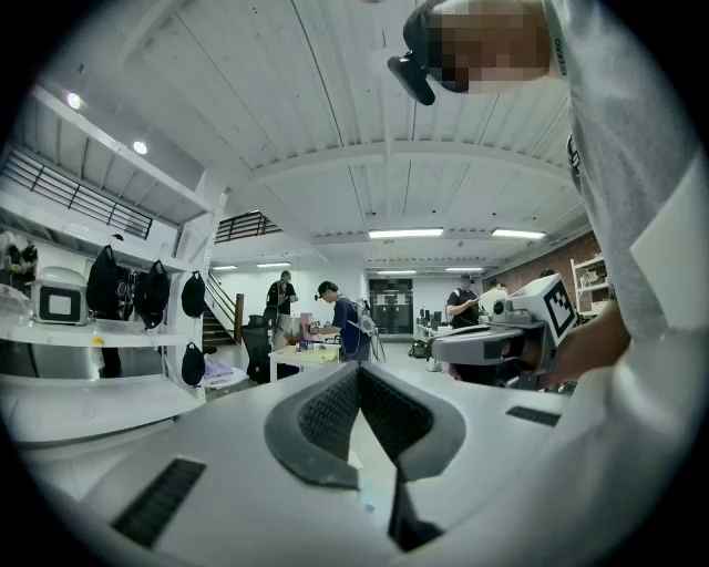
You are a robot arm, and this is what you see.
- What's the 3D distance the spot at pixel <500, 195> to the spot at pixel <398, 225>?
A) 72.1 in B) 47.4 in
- A
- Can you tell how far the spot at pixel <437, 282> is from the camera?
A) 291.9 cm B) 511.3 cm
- B
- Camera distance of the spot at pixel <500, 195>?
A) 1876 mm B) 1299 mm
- A
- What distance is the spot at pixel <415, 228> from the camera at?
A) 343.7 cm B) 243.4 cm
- B
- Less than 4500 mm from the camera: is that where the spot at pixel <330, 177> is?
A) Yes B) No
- A
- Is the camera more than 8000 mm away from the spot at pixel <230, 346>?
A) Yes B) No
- B
